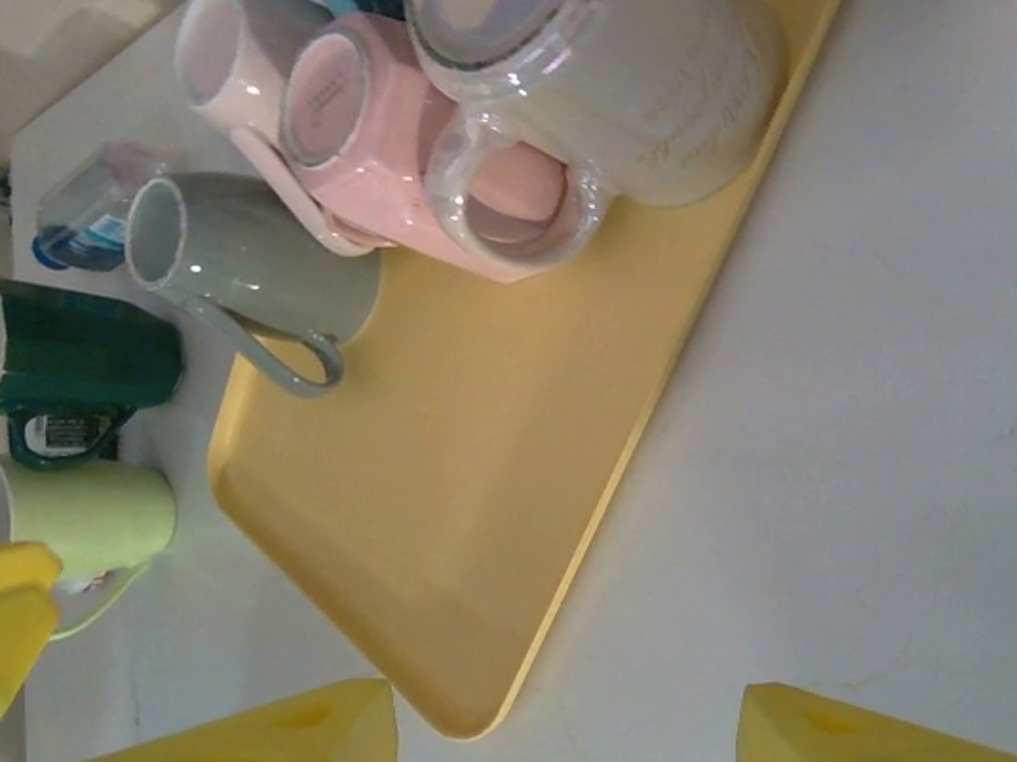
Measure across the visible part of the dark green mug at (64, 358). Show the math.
Actual size ≈ 11.0 cm
Edge pixels: (45, 467), (76, 291)
Size in the image = √((76 - 45)² + (467 - 291)²) = 179 px
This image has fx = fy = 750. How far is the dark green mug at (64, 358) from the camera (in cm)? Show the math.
Distance from the camera = focal length · actual size / size in the image = 750 · 11.0 / 179 = 46.1 cm
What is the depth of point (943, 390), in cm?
24.9
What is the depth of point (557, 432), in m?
0.334
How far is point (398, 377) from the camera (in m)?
0.392
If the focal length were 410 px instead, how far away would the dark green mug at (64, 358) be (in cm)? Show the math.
Distance from the camera = focal length · actual size / size in the image = 410 · 11.0 / 179 = 25.2 cm
